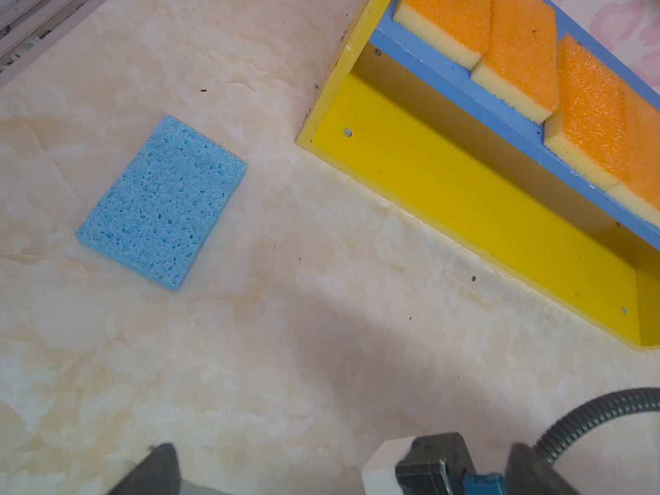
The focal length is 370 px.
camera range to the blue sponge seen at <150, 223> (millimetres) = 280
